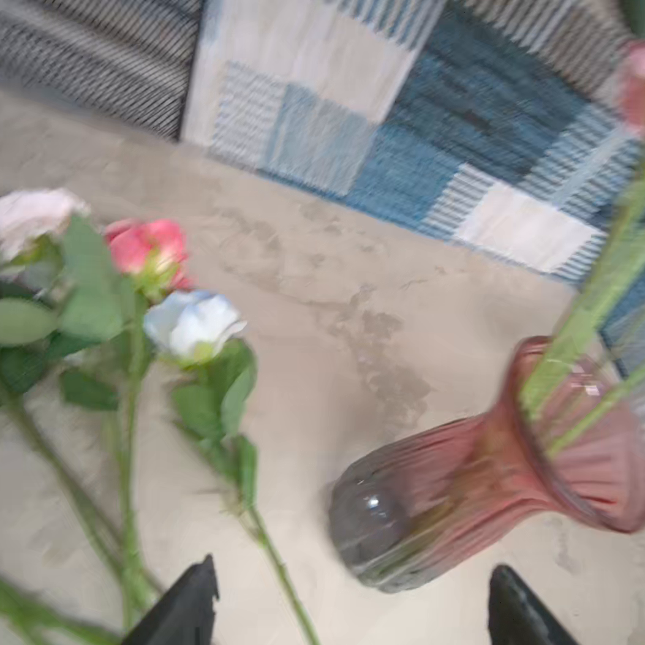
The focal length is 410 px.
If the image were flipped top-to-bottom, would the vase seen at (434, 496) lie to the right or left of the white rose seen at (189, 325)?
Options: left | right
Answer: right
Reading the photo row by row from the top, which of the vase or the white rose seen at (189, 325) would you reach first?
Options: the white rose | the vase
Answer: the white rose
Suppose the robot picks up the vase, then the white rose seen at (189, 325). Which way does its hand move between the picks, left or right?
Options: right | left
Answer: left
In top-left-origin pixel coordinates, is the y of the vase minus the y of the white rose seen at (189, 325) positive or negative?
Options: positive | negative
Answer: positive
